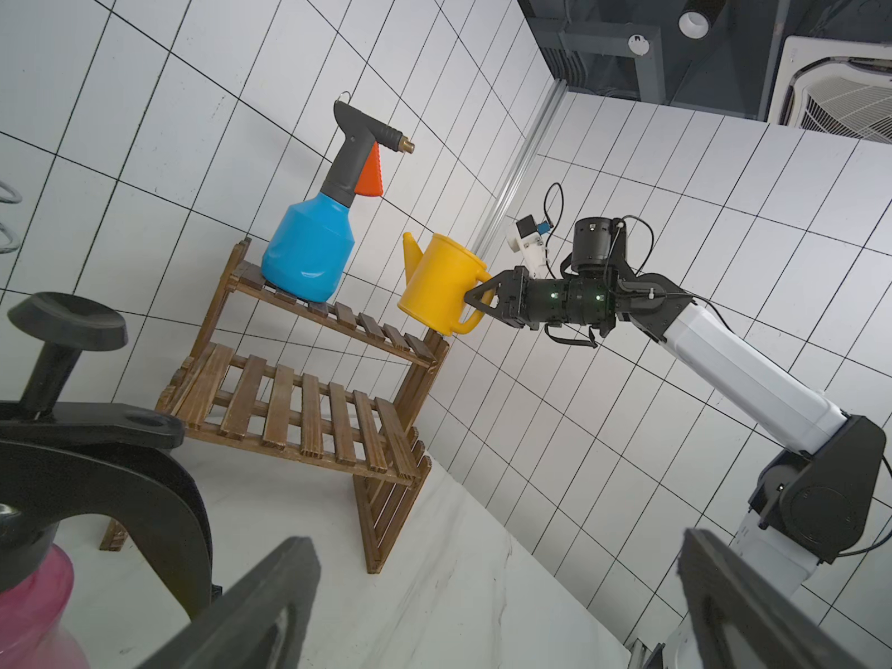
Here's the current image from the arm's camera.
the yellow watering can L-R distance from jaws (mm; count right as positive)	-47
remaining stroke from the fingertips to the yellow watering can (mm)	424
